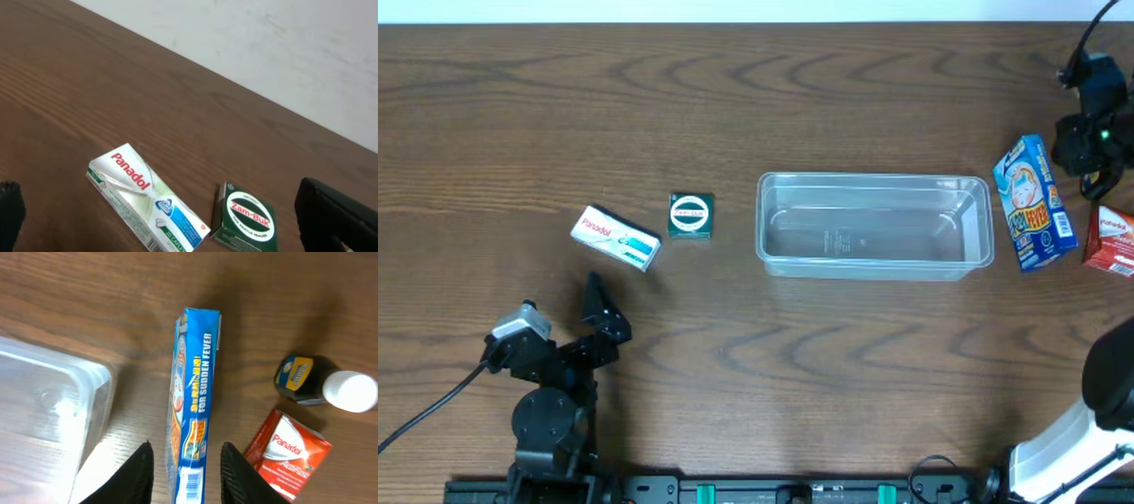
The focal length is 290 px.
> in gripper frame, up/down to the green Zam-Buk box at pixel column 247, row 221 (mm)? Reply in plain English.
The green Zam-Buk box at pixel column 247, row 221 is 173 millimeters down.
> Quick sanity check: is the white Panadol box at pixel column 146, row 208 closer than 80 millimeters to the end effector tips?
no
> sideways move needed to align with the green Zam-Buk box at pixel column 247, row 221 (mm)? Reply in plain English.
Probably 96 millimeters right.
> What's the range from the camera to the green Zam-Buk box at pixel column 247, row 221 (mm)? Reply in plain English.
Looks like 291 millimeters.
